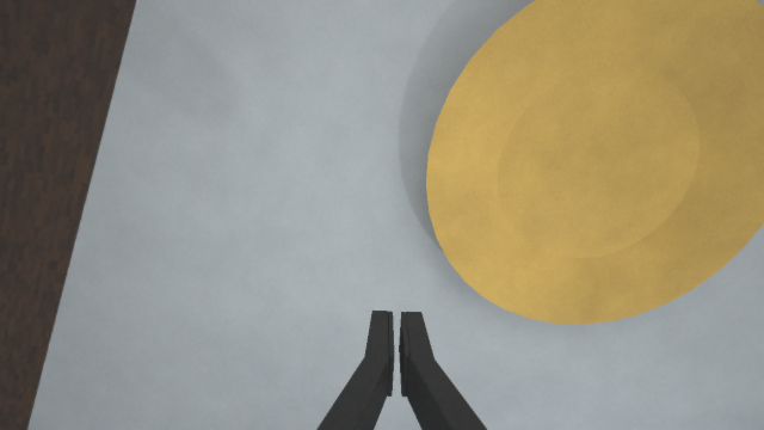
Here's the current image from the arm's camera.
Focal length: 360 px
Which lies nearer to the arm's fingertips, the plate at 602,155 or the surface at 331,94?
The surface at 331,94

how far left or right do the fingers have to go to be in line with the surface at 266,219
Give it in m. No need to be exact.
Left by 0.08 meters

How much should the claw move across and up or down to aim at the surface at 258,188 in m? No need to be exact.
Left by 0.08 meters, up by 0.05 meters

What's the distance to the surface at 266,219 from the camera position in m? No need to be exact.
0.23 meters

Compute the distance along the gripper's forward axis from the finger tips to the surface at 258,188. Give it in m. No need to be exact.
0.08 meters

